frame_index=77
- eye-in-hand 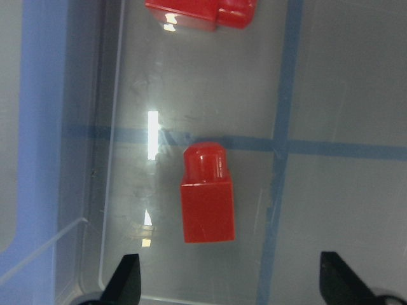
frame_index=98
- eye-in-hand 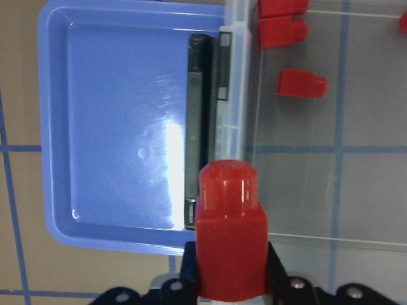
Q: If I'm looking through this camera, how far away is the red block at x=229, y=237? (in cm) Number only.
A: 12.4
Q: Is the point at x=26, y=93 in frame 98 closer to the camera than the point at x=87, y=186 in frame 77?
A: No
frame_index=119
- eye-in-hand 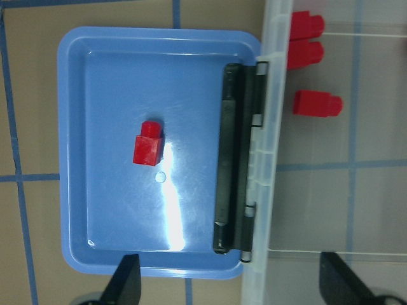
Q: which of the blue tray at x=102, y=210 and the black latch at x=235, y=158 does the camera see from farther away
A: blue tray
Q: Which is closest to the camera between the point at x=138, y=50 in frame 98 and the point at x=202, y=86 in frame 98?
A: point at x=202, y=86 in frame 98
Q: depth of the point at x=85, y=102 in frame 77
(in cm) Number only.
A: 18.3
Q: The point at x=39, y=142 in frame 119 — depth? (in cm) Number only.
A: 41.2
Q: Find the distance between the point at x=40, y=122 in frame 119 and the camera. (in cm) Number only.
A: 40.8
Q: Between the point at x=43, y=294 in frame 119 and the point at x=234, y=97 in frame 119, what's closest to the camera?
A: point at x=234, y=97 in frame 119
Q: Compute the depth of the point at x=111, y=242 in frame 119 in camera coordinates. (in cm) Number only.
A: 42.8
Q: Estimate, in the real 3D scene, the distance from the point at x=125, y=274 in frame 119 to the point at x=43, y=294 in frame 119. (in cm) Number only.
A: 41.7
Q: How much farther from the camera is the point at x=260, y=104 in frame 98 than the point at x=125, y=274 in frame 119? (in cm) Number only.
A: 26.3
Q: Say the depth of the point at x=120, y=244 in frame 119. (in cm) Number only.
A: 42.9
